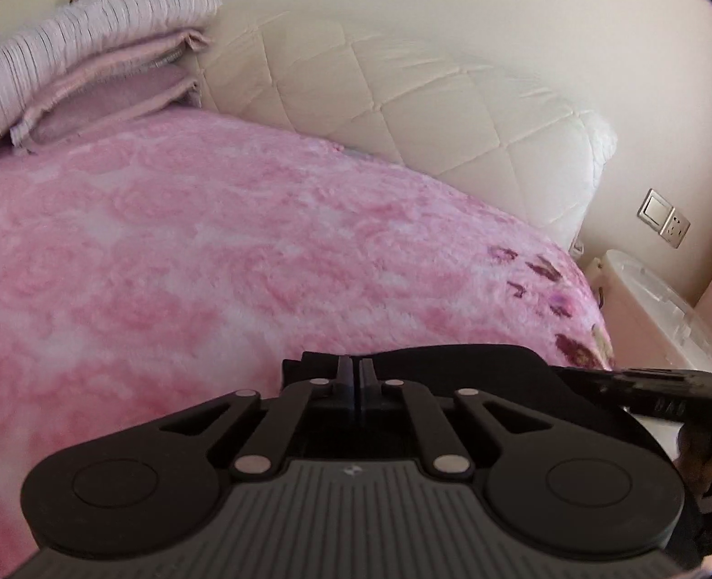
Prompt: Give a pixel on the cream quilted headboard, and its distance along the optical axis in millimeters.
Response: <427, 109>, 505 mm

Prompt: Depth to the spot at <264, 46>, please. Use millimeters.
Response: 547 mm

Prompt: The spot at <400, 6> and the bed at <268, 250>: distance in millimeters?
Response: 694 mm

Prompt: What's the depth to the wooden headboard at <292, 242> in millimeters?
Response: I can't answer that: there isn't a wooden headboard in the photo.

